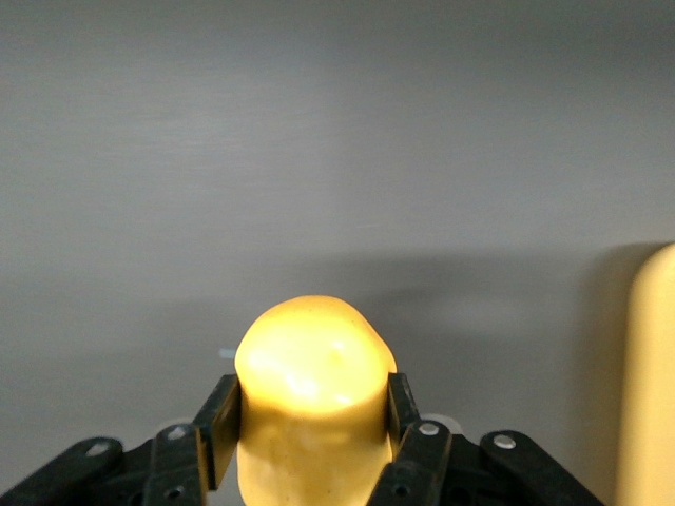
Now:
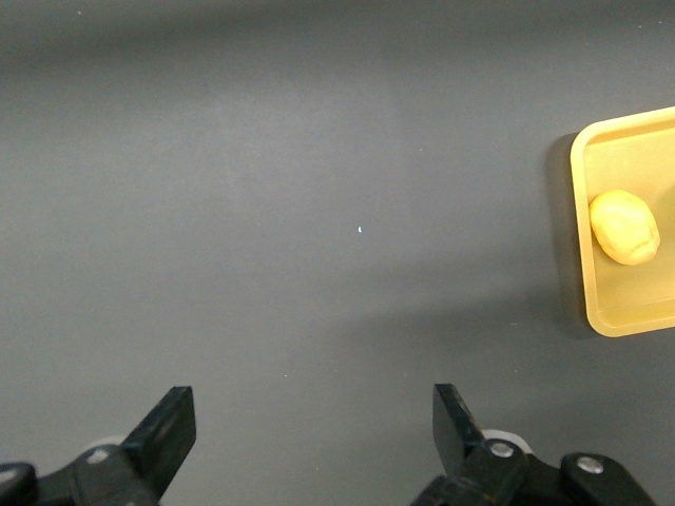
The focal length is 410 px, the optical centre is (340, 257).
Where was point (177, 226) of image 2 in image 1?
out of view
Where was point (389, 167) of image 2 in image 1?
[295, 250]
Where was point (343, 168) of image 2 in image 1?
[206, 237]
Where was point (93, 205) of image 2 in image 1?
out of view
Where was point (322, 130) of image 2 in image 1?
[175, 158]
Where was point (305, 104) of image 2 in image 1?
[148, 103]
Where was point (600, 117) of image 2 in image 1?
out of view
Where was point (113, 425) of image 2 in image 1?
out of view
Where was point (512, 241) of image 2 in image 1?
[497, 418]
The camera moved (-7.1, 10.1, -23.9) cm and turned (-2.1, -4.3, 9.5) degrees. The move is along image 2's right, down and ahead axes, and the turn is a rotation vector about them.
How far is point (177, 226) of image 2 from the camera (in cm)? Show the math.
In image 1: out of view, so can't triangulate
Estimated depth ≈ 51.8 cm
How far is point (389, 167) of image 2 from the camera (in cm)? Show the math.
In image 1: (295, 250)
Lens distortion: small
With the camera's turn undone = (295, 250) rotated by (2.1, 4.3, -9.5) degrees = (324, 240)
Disparity in y = 240 - 167 = 73 px
Pixels from centre = 240 - 257 = -17 px
Depth = (focal length * move down - pixels from centre * move ahead) / disparity = (410 * 10.1 - (-17) * (-23.9)) / 73 = (4141 - 406.3) / 73 = 3734.7 / 73 = 51.2 cm
